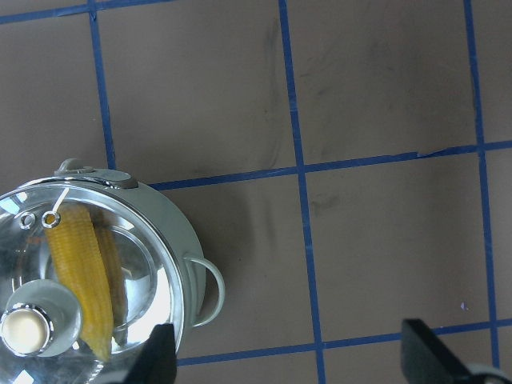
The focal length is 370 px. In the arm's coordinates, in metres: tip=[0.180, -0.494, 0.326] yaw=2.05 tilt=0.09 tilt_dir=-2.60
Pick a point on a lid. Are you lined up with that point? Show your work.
Lid: at (143, 265)
Going straight down, the gripper lands at: (269, 234)
Gap right in the image ≈ -0.152 m
Gap up in the image ≈ -0.029 m
Image right, in the arm's axes = (cos(yaw), sin(yaw)) = (cos(2.05), sin(2.05)) = (-0.461, 0.887)
Image up, in the arm's axes = (-sin(yaw), cos(yaw)) = (-0.887, -0.461)
Move = gap right * image right + gap up * image up = -0.152 * (-0.461, 0.887) + (-0.029) * (-0.887, -0.461) = (0.096, -0.121) m
Target = tip + move = (0.180, -0.494) + (0.096, -0.121) = (0.276, -0.615) m
Length of the move = sqrt(0.096^2 + (-0.121)^2) = 0.154 m
Lined up (within 0.02 m)? 0.154 >= 0.02, so no
